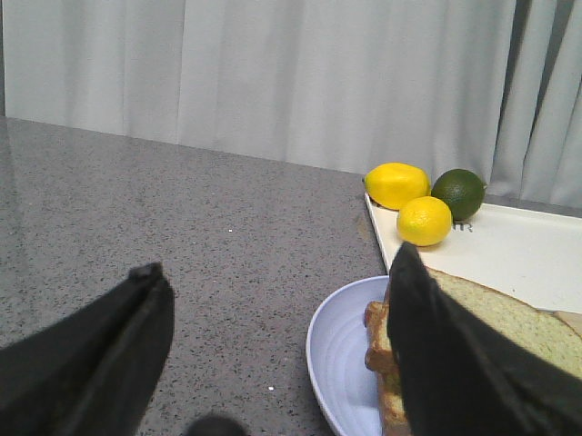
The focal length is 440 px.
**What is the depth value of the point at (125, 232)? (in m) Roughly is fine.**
It's roughly 0.46 m from the lens.

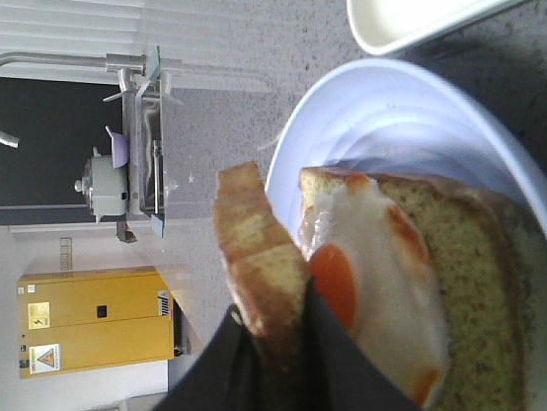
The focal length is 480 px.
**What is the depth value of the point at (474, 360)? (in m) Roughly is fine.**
It's roughly 0.14 m from the lens.

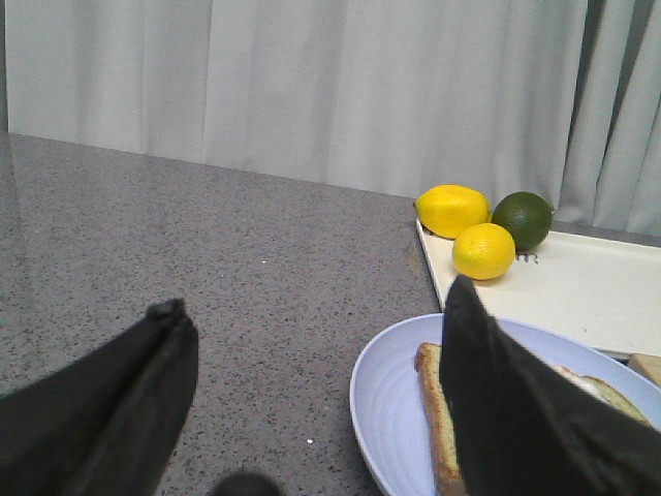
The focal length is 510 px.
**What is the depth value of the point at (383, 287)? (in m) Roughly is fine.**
It's roughly 0.49 m from the lens.

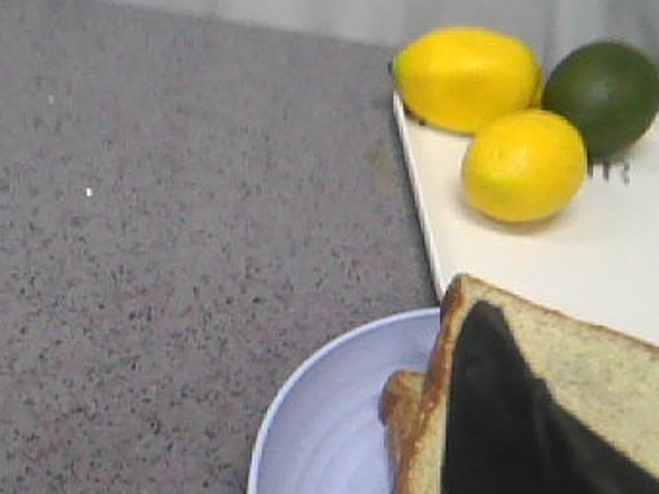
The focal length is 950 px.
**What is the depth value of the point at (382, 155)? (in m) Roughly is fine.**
It's roughly 0.56 m from the lens.

